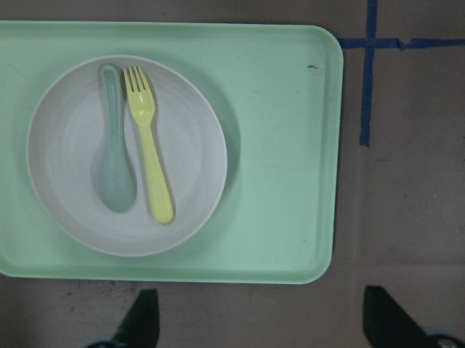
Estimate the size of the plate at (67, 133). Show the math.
Real span ≈ 20.0 cm
Edges: (70, 70), (183, 240)
Span in pixels = √((183 − 70)² + (240 − 70)²) = 204 px
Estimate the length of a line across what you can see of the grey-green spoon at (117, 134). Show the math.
Real span ≈ 15.0 cm
Edges: (117, 68), (117, 212)
Span in pixels = 212 − 68 = 144 px
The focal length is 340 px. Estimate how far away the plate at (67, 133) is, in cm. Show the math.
Distance = focal length × real span ÷ span in pixels = 340 × 20.0 ÷ 204 = 33.3 cm
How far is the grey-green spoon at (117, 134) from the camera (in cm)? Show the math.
Distance = focal length × real span ÷ span in pixels = 340 × 15.0 ÷ 144 = 35.4 cm
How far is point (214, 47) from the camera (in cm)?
34.0
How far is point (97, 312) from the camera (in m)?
0.382
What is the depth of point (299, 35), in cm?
33.7
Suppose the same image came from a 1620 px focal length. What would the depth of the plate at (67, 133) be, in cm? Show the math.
Distance = focal length × real span ÷ span in pixels = 1620 × 20.0 ÷ 204 = 158.8 cm
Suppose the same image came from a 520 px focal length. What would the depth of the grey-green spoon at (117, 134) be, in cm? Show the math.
Distance = focal length × real span ÷ span in pixels = 520 × 15.0 ÷ 144 = 54.2 cm
